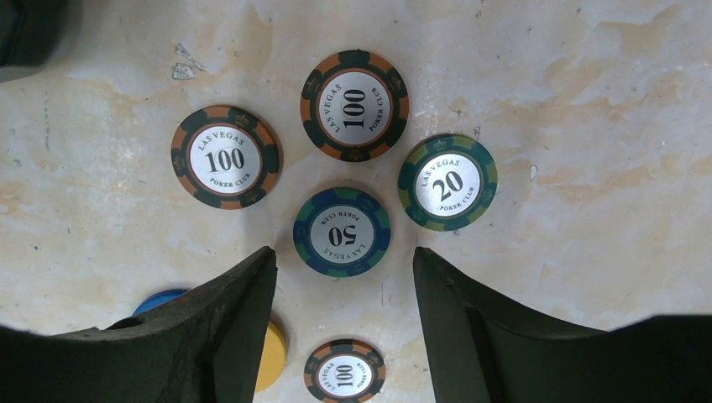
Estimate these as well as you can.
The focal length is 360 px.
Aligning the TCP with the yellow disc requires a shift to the left.
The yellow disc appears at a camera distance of 162 millimeters.
